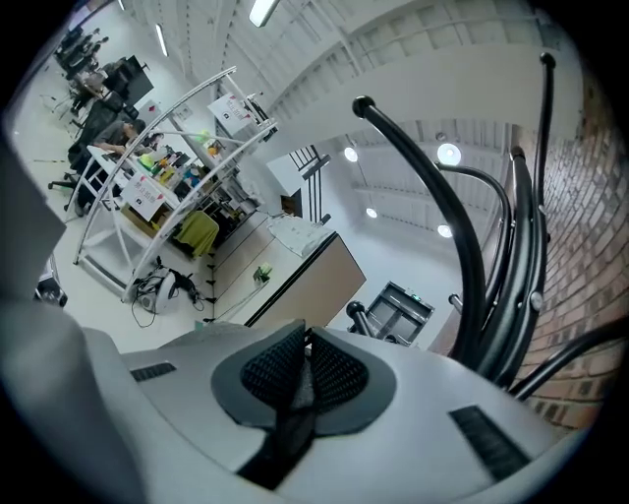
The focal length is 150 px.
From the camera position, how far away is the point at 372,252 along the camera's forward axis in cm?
555.5

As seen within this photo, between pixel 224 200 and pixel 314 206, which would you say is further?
pixel 314 206

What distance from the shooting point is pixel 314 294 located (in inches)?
57.12

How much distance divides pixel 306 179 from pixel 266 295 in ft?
11.101

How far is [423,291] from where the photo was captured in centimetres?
386.0

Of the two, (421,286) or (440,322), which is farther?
(421,286)

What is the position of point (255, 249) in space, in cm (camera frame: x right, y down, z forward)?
(-83.9, -1.4, 213.5)

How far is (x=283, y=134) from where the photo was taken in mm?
1770

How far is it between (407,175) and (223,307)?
5.441 metres

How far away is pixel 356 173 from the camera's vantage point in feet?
17.096

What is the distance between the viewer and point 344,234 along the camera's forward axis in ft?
19.607

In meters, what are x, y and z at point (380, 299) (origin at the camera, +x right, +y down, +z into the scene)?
(2.373, 1.679, 4.646)

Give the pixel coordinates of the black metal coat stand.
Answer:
[462,235]

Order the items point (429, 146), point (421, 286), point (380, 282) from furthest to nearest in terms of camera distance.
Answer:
point (380, 282), point (421, 286), point (429, 146)

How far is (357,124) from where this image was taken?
0.981 meters

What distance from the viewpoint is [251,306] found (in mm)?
1343

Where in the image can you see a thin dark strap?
(291, 416)

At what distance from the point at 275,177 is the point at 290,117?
1683mm

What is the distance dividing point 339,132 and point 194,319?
249.6 cm
